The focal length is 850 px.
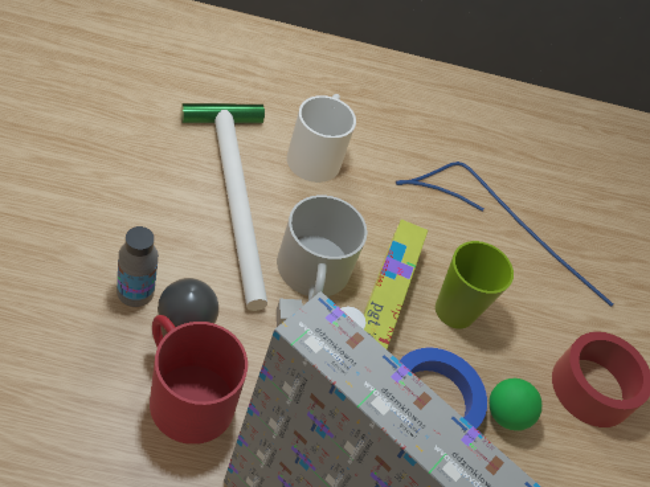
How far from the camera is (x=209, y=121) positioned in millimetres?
1121

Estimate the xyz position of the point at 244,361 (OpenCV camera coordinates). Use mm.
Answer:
(-80, 117, 832)

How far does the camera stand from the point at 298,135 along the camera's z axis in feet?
3.513

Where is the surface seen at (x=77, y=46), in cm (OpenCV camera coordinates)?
(-34.7, -27.6, 116.7)

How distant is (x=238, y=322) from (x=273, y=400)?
293 mm

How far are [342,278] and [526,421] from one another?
0.255 metres

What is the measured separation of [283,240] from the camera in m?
0.983

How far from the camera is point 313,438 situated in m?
0.663

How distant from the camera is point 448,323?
1.018 meters

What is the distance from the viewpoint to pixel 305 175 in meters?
1.105

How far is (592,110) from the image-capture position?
4.357 feet

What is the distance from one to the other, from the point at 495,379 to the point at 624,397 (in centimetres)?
15.6

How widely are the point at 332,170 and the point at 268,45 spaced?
268 mm

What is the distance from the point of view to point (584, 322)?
1.072 meters

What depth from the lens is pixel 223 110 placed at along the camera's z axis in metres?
1.119

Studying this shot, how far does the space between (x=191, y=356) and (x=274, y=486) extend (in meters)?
0.189

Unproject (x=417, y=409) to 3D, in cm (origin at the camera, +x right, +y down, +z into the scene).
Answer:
(6.5, 11.7, 60.1)

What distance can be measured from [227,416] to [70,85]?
53.5 cm
